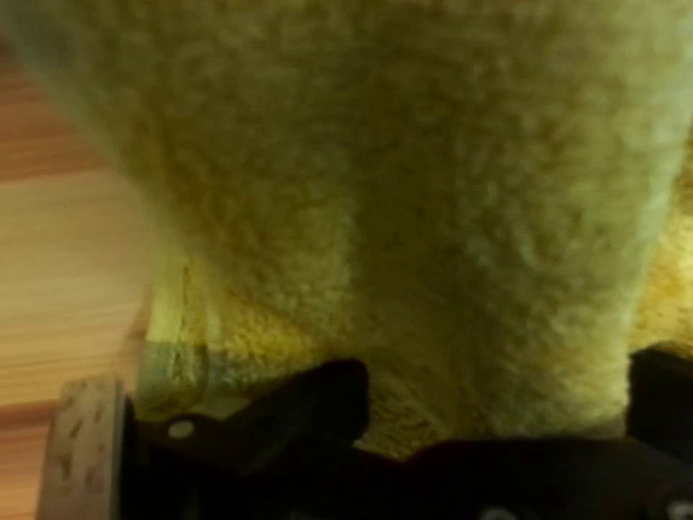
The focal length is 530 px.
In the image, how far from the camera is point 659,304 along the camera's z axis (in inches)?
4.33

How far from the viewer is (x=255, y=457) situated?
0.088 metres

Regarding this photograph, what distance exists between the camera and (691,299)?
0.110 m

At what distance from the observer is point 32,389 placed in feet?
0.509

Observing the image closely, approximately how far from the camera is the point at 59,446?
0.091 metres

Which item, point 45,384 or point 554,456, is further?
point 45,384

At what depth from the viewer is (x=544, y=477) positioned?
0.253 feet

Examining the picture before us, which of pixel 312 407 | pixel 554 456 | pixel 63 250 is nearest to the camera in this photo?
pixel 554 456

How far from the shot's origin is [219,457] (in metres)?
0.088

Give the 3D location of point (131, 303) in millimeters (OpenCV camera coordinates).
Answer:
(-55, 11, 141)

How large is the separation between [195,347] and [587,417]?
0.086m

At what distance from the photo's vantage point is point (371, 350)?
120mm

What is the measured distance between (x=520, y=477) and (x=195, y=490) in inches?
2.05

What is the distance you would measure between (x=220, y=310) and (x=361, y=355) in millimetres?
34

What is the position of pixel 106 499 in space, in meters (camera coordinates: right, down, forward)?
(-0.035, 0.035, 0.080)

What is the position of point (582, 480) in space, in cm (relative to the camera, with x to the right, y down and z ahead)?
(3.5, 3.3, 7.6)

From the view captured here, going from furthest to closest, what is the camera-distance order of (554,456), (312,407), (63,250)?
(63,250), (312,407), (554,456)

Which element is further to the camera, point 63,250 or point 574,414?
point 63,250

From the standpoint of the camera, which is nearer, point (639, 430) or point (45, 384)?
point (639, 430)

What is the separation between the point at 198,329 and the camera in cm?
12.8

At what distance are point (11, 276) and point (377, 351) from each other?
95 millimetres
